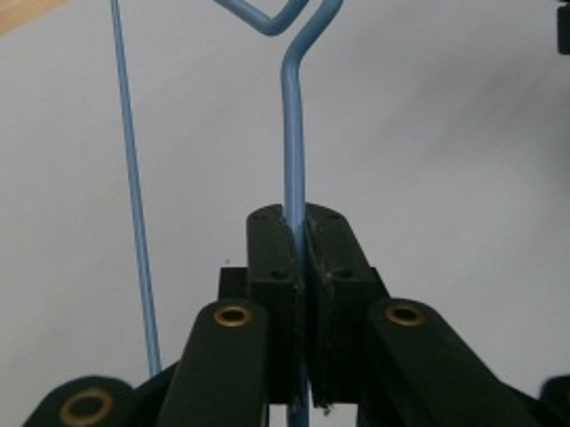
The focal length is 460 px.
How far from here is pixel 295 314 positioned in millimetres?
81

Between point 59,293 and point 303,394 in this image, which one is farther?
point 59,293

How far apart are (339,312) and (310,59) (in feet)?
1.04

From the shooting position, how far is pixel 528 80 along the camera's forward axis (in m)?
0.36

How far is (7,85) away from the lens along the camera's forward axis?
33.4cm

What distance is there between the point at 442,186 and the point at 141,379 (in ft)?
0.69

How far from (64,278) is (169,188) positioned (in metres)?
0.08

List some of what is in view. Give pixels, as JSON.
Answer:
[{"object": "blue wire", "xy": [295, 141]}]

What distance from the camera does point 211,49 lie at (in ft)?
1.21

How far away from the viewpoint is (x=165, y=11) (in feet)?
1.30

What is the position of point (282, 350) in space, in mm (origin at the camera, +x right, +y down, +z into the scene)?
(-1, 24, 82)

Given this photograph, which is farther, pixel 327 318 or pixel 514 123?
pixel 514 123

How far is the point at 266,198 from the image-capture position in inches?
11.26

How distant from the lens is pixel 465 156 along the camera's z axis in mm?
313

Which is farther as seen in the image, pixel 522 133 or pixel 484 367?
pixel 522 133

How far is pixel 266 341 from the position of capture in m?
0.07

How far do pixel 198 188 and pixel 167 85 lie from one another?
10.4 cm

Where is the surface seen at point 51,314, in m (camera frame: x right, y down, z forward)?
(-0.126, 0.054, 0.235)
